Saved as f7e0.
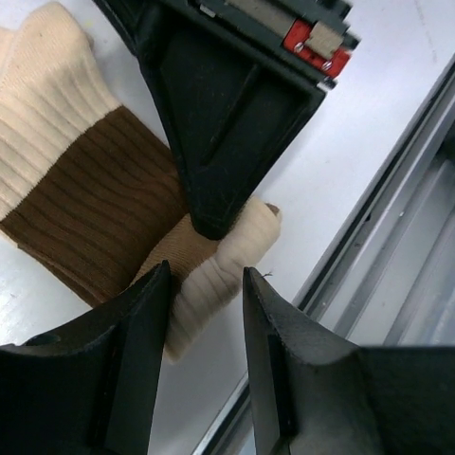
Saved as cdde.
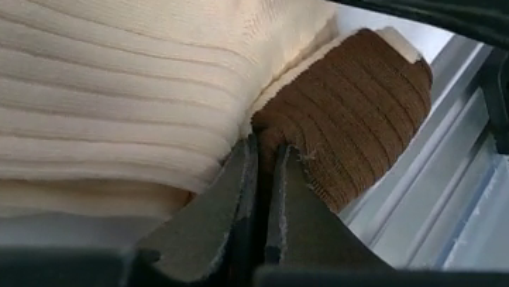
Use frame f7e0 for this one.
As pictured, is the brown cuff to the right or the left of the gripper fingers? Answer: Left
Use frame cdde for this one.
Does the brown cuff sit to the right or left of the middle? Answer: Right
